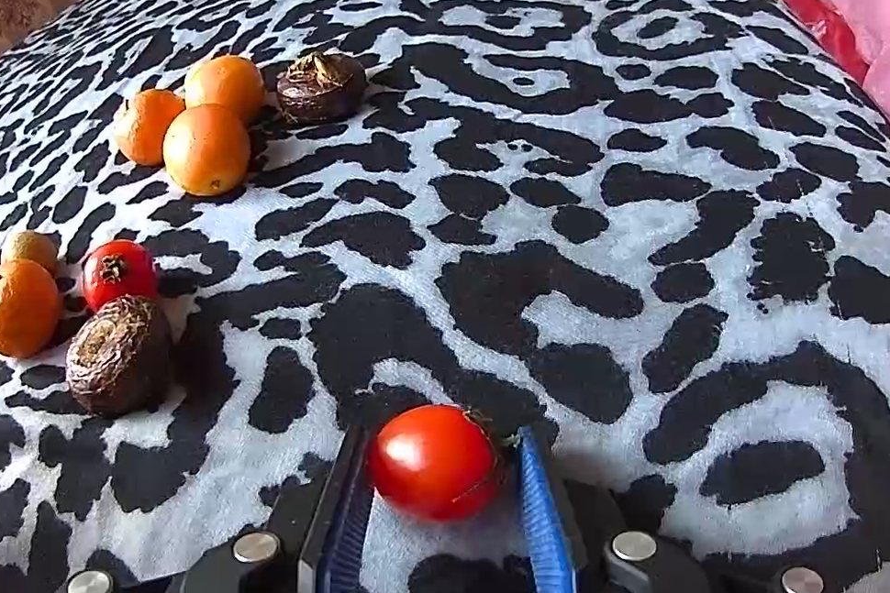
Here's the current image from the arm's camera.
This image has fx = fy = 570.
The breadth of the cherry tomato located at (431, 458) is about 2.6 centimetres.
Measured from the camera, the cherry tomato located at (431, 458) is 10.9 centimetres away.
